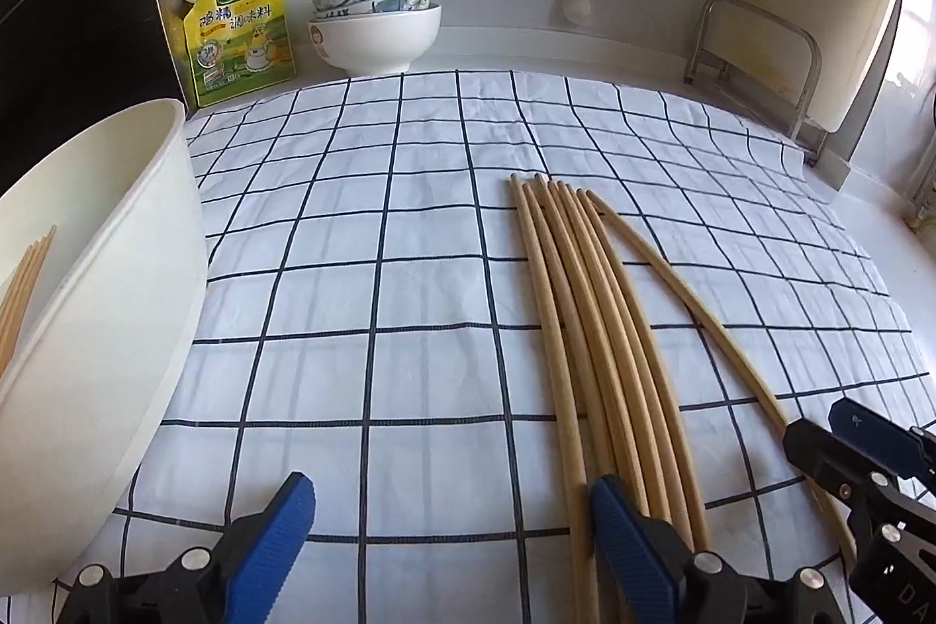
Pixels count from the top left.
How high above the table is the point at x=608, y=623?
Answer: 0.0 cm
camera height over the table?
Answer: 12.3 cm
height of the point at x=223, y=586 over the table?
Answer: 4.5 cm
